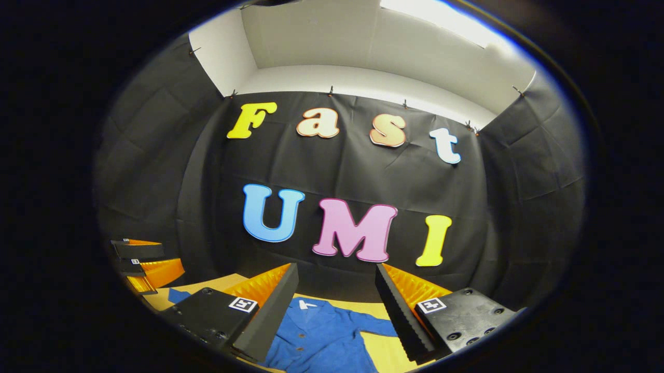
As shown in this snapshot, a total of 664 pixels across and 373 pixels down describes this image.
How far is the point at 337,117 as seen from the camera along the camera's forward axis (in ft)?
3.042

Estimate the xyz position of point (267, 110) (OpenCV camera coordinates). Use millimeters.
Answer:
(-455, -627, 949)

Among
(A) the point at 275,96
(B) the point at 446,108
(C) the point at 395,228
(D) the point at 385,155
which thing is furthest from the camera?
(B) the point at 446,108

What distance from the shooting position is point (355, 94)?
1061 millimetres

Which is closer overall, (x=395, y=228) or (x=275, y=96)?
(x=395, y=228)

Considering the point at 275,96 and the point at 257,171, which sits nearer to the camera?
the point at 257,171

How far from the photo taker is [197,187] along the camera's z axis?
2.533ft

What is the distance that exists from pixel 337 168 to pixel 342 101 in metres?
0.582

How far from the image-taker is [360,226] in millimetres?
754

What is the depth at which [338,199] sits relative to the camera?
31.31 inches

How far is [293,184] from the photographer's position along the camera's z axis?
83.0cm

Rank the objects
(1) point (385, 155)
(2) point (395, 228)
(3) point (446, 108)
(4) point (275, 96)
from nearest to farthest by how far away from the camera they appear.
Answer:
1. (2) point (395, 228)
2. (1) point (385, 155)
3. (4) point (275, 96)
4. (3) point (446, 108)

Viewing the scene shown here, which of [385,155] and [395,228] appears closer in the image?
[395,228]

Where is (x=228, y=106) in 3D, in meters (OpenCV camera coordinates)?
(-0.824, -0.747, 0.943)

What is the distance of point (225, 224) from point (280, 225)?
372 millimetres

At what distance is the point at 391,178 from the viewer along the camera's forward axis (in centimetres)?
80.3

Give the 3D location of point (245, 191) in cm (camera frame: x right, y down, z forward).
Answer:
(-48.3, 0.6, 82.0)

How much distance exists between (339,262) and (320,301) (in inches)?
10.90

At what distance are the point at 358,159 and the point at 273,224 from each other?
1.904 feet

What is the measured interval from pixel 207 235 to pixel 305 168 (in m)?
0.796

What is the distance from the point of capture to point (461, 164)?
2.625 feet

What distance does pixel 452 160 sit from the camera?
813 millimetres

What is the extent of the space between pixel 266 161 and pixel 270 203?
0.272 m
